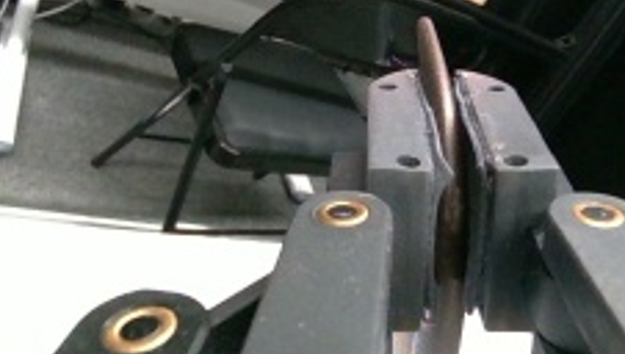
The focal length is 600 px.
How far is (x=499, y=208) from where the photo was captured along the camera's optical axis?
3.25 inches

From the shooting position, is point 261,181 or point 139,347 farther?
point 261,181

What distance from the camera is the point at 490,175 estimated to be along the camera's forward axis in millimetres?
82

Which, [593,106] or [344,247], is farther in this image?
[593,106]

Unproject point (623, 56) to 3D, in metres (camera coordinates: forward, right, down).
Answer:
(1.246, 0.697, -0.267)

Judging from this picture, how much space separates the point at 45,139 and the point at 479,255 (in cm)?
151.1

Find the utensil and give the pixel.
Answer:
(430, 64)

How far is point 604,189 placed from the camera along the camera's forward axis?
126.3 centimetres

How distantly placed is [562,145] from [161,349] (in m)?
1.441

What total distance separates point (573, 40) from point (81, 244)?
1.159 m

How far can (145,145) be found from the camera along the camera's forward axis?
5.245 feet

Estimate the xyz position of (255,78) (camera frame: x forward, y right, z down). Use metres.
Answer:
(1.177, -0.105, -0.191)

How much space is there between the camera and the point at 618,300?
0.193 ft

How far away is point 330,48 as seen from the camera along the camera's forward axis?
0.969 meters

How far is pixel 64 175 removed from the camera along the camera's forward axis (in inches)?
55.19

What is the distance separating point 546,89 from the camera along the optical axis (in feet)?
4.313

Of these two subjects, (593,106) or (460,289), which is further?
(593,106)

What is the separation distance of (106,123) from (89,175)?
21.2cm
